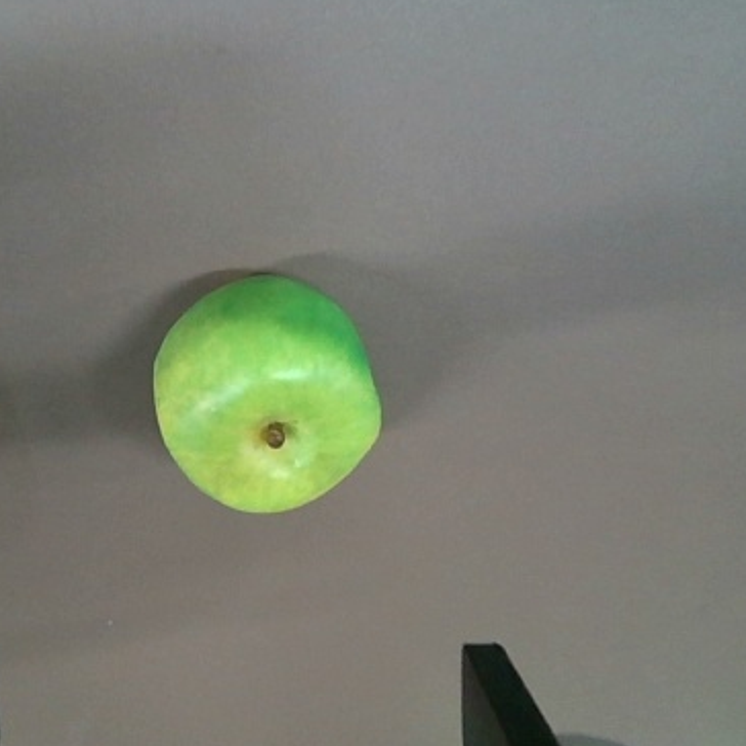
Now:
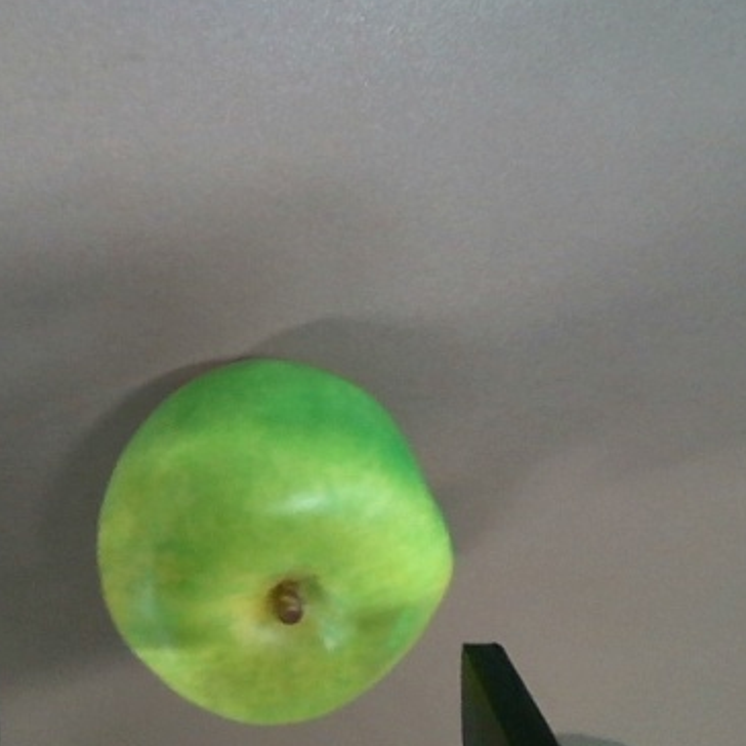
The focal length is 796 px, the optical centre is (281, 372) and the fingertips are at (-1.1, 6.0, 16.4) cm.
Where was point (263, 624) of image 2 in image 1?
[258, 446]
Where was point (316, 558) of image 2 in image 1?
[299, 409]
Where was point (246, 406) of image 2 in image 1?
[269, 308]
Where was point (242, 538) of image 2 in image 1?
[258, 389]
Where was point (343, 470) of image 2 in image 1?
[325, 358]
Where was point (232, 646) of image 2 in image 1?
[237, 456]
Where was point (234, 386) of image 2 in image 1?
[261, 293]
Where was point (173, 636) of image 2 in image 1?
[201, 444]
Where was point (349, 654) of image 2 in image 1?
[308, 472]
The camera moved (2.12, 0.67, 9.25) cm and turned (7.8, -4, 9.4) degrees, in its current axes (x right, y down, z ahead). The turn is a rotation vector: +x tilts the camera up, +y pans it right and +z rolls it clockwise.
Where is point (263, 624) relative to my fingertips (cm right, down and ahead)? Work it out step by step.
Same point in image 1: (258, 446)
Lens distortion: small
With the camera's turn undone = (258, 446) rotated by (-7.8, 4, -9.4) degrees = (335, 555)
Parallax in x = 335 − 263 = 72 px
Pixels from centre = 335 − 281 = 54 px
Depth = (focal length × move right − pixels from centre × move ahead) ÷ parallax = (796 × 2.12 − 54 × 9.25) ÷ 72 = (1687.52 − 499.5) ÷ 72 = 1188.02 ÷ 72 = 16.5 cm
Right of the camera = (x − centre x) × depth ÷ focal length = (263 − 281) × 16.5 ÷ 796 = -0.4 cm
Down from the camera = (y − centre y) × depth ÷ focal length = (624 − 372) × 16.5 ÷ 796 = 5.2 cm
Offset = (right, down, depth) − fingertips = (-0.4, 5.2, 16.5) − (-1.1, 6.0, 16.4) = (0.7, -0.8, 0.1) cm
Between the fingers? yes
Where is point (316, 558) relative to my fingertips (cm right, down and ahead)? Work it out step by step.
Same point in image 1: (299, 409)
Lens distortion: small
With the camera's turn undone = (299, 409) rotated by (-7.8, 4, -9.4) degrees = (370, 511)
Parallax in x = 370 − 316 = 54 px
Pixels from centre = 370 − 281 = 89 px
Depth = (focal length × move right − pixels from centre × move ahead) ÷ parallax = (796 × 2.12 − 89 × 9.25) ÷ 54 = (1687.52 − 823.25) ÷ 54 = 864.27 ÷ 54 = 16.0 cm
Right of the camera = (x − centre x) × depth ÷ focal length = (316 − 281) × 16.0 ÷ 796 = 0.7 cm
Down from the camera = (y − centre y) × depth ÷ focal length = (558 − 372) × 16.0 ÷ 796 = 3.7 cm
Offset = (right, down, depth) − fingertips = (0.7, 3.7, 16.0) − (-1.1, 6.0, 16.4) = (1.8, -2.3, -0.4) cm
Between the fingers? no
